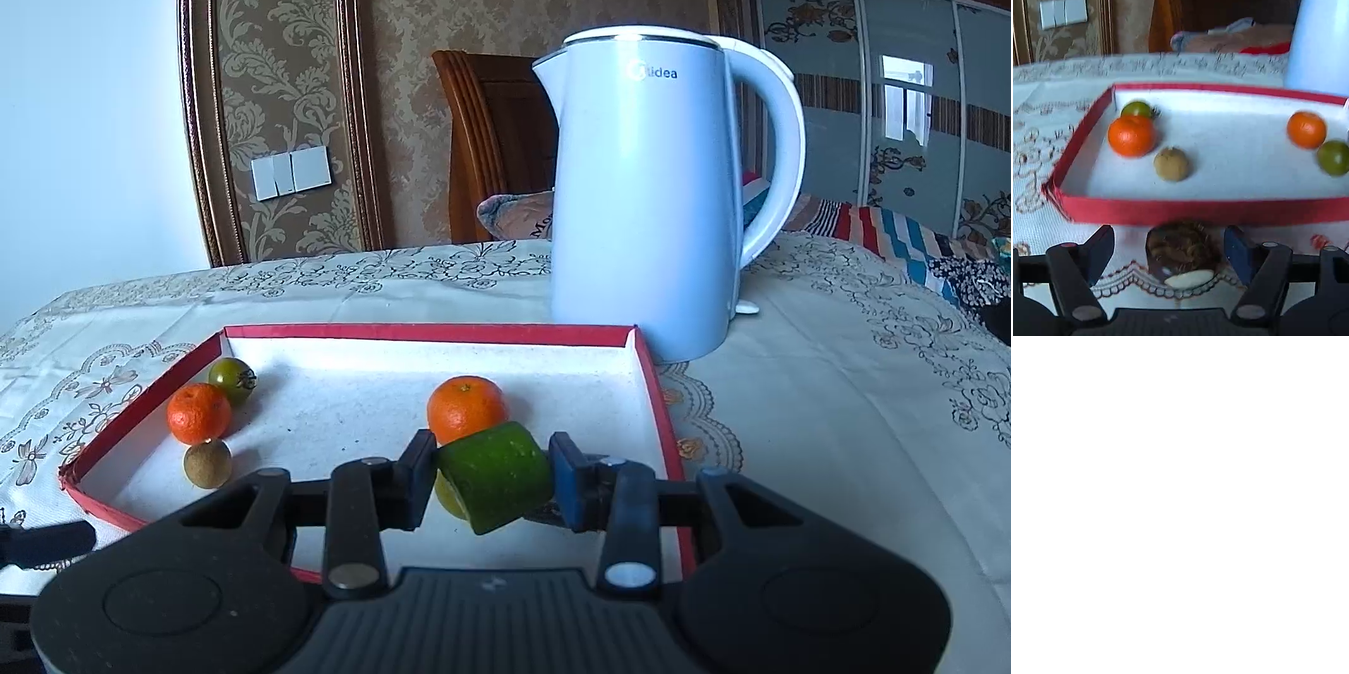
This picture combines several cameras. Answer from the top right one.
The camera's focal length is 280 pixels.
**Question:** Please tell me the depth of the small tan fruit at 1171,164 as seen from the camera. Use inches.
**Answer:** 8.5 inches

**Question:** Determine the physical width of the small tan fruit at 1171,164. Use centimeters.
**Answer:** 2.8 centimeters

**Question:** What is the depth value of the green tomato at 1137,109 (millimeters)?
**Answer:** 275 millimeters

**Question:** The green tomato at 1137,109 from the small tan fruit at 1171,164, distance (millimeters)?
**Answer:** 88 millimeters

